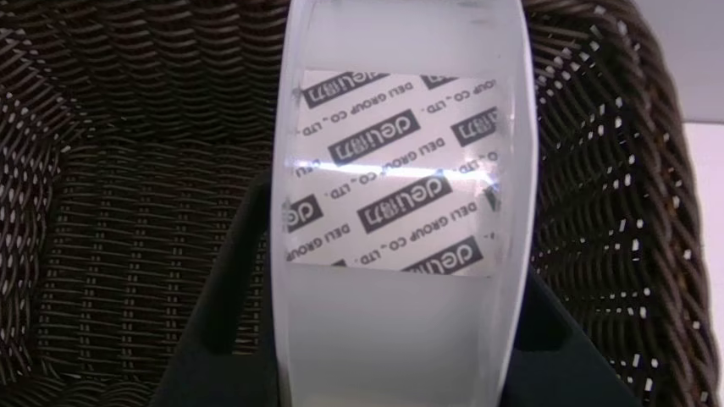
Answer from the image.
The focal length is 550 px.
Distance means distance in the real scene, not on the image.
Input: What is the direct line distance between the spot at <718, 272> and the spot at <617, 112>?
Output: About 5.6 inches
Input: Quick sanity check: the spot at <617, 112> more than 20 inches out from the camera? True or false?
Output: False
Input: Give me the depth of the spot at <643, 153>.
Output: About 7.8 inches
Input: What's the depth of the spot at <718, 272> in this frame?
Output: About 11.7 inches
